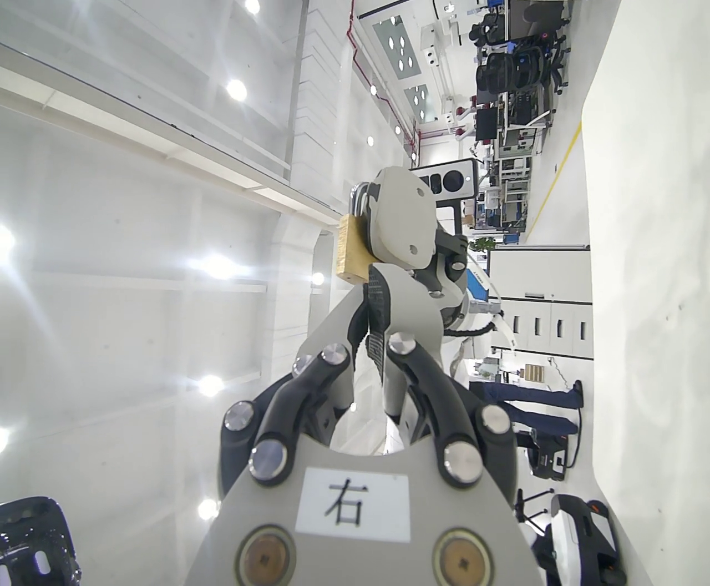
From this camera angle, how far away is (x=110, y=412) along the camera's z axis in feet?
8.522

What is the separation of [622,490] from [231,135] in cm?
411.4

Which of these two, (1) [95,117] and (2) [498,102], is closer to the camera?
(1) [95,117]

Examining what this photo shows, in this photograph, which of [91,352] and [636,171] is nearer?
[636,171]

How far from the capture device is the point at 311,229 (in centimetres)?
431.5

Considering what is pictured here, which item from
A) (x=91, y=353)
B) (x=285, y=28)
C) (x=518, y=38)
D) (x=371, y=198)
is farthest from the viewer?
(x=285, y=28)

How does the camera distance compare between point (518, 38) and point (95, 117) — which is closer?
point (95, 117)

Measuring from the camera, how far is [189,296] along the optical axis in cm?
317.6

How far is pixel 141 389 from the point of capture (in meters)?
2.828

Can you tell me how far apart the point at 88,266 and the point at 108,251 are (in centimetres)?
22.5

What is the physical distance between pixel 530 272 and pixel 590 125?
55.84 inches

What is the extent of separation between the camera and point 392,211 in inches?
5.35

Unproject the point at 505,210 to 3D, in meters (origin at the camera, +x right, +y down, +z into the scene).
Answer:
(3.044, -1.388, 5.329)

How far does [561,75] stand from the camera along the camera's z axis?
330.9 centimetres

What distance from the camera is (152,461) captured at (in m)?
2.910

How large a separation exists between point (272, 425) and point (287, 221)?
4.105m

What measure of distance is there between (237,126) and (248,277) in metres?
1.978

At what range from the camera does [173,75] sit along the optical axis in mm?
2703

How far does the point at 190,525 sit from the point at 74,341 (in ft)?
9.426

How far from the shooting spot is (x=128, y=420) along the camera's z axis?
271.3 cm

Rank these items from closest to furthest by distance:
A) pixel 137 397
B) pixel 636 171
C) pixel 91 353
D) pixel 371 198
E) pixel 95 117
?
1. pixel 371 198
2. pixel 636 171
3. pixel 95 117
4. pixel 91 353
5. pixel 137 397

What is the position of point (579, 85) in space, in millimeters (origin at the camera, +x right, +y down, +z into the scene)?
(2390, -2045, 2625)

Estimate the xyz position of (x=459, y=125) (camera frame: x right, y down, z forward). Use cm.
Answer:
(222.5, -326.2, 559.2)
